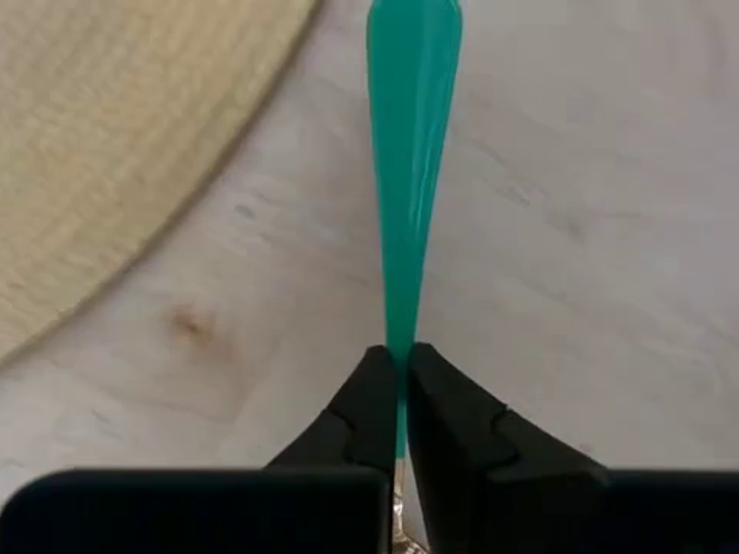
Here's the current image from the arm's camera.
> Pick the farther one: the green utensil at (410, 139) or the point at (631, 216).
The point at (631, 216) is the farther one.
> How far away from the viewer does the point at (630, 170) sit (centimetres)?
12.1 cm from the camera.
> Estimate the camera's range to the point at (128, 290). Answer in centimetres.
Estimated at 11.7 cm.
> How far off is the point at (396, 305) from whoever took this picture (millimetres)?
About 99 mm.
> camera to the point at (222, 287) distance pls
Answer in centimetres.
Estimated at 11.8 cm.
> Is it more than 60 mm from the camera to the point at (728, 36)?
Yes.
